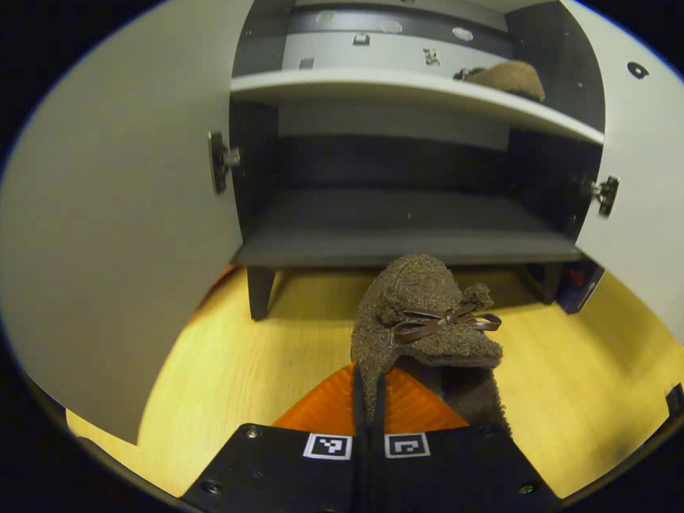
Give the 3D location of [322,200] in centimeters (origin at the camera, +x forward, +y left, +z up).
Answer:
(39.7, 3.2, 10.0)

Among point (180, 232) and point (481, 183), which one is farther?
point (481, 183)

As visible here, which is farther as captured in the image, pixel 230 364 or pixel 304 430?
pixel 230 364

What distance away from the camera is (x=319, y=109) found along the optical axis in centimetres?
38.1

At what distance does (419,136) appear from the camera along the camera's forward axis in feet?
1.337

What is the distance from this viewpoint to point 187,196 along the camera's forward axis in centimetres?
14.6

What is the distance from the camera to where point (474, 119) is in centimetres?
37.9

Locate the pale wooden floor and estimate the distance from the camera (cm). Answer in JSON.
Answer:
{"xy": [241, 373], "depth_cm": 25.1}

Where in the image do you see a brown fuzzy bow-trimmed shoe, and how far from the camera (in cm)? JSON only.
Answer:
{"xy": [426, 321], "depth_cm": 12.7}

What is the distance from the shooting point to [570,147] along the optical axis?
0.756 ft

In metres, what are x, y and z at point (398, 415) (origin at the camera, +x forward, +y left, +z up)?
(0.082, -0.021, -0.072)

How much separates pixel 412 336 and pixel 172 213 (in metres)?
0.160

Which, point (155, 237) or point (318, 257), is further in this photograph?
point (318, 257)

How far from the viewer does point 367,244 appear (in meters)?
0.270

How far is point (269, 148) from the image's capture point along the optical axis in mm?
362

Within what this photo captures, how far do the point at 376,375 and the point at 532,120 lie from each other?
1.146ft

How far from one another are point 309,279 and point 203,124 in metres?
0.311

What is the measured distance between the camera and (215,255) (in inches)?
7.81

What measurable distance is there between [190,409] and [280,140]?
18.92 inches
